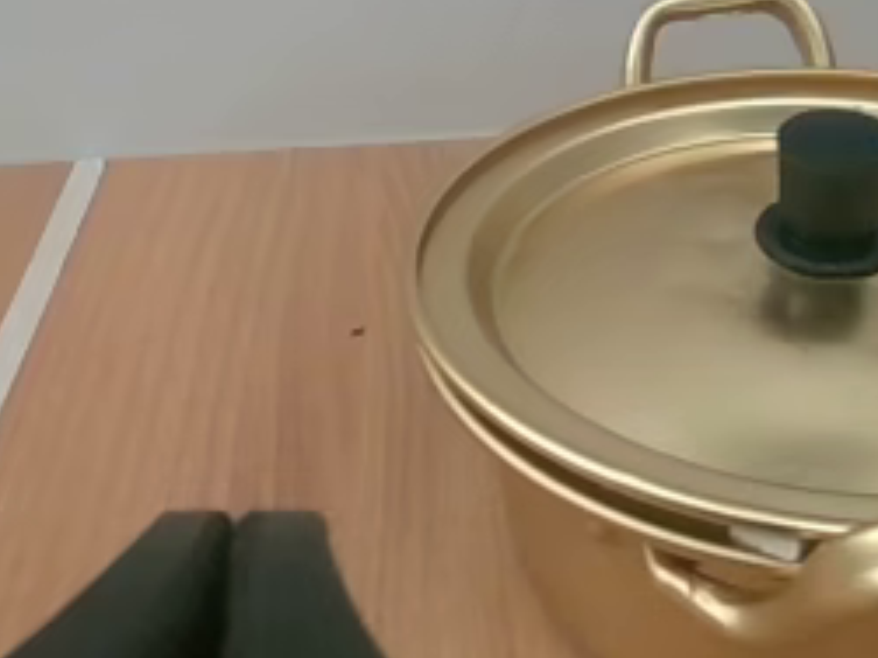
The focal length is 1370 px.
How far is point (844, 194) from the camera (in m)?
0.26
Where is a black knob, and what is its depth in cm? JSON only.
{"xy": [830, 229], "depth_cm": 26.3}
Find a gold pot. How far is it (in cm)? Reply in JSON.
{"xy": [862, 397], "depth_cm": 23.9}
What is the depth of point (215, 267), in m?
0.44
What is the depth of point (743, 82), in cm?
34.5
